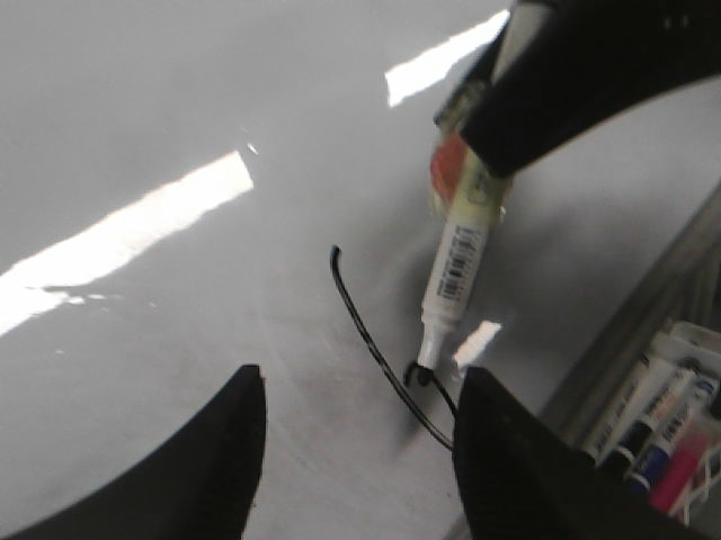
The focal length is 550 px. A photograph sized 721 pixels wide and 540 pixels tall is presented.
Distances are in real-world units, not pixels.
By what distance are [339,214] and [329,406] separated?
0.08 m

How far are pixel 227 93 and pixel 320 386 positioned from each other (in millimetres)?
129

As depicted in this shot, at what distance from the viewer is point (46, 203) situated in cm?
18.8

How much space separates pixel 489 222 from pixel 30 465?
153mm

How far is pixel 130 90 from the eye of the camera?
0.22 m

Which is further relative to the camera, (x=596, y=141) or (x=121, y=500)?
(x=596, y=141)

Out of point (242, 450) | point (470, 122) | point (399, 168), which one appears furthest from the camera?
point (399, 168)

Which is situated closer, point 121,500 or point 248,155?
point 121,500

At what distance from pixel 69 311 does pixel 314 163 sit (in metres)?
0.11

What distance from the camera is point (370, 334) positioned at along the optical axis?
8.30 inches

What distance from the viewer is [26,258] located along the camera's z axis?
17.8cm

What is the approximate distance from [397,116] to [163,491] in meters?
0.23

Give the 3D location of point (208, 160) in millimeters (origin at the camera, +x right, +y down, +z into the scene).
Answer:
(-60, -34, 219)

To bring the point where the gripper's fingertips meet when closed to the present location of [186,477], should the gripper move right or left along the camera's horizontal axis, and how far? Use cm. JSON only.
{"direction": "left", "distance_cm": 2.2}

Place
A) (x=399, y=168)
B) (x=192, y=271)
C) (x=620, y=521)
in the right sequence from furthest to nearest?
(x=399, y=168) > (x=192, y=271) > (x=620, y=521)

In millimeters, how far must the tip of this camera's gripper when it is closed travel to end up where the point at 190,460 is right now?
46

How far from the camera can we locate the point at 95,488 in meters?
0.16

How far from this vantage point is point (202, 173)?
0.705ft

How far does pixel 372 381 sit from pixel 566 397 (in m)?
0.09

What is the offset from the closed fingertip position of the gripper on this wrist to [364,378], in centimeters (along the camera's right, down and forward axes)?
(0.2, 1.5, 8.6)

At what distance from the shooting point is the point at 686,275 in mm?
297

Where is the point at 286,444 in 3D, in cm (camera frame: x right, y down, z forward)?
(-2.4, 6.4, 18.2)

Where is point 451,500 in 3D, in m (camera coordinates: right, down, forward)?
(0.031, 0.088, 0.194)

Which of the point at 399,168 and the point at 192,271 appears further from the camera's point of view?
the point at 399,168

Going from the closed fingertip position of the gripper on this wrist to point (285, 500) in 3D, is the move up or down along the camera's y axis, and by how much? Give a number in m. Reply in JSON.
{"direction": "down", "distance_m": 0.046}

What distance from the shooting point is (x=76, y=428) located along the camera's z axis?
0.16 meters

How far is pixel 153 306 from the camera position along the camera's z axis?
186 mm
